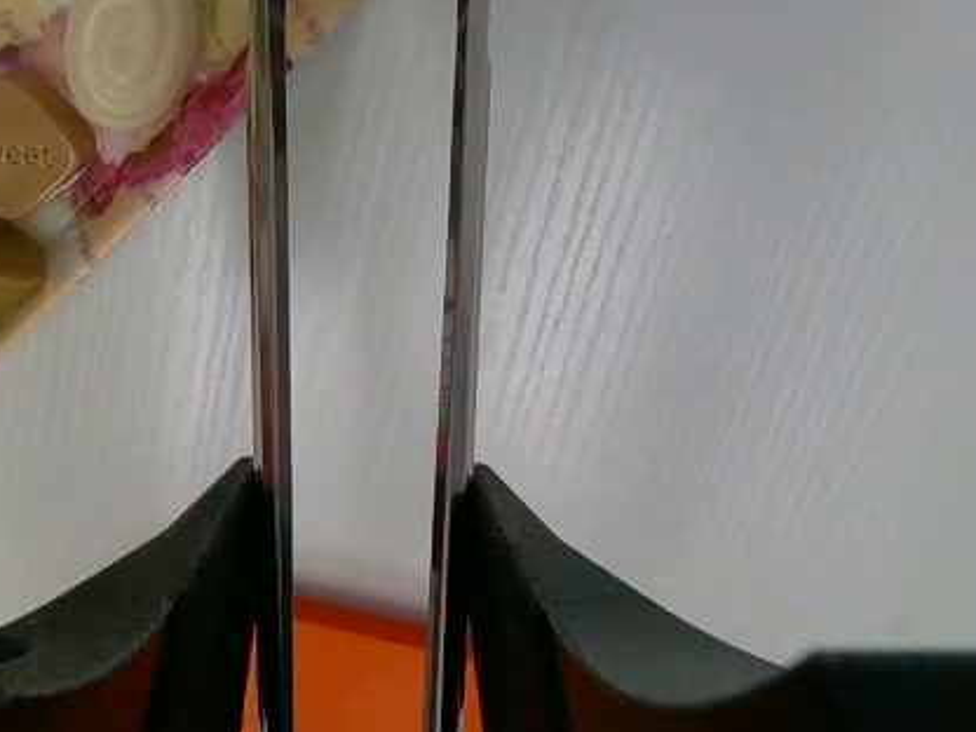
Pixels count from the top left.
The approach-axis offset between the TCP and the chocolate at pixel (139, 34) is 3 in.
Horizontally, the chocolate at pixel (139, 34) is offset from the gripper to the left.
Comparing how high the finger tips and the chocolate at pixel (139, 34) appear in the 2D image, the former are lower.
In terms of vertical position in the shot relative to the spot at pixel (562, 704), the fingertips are further up.
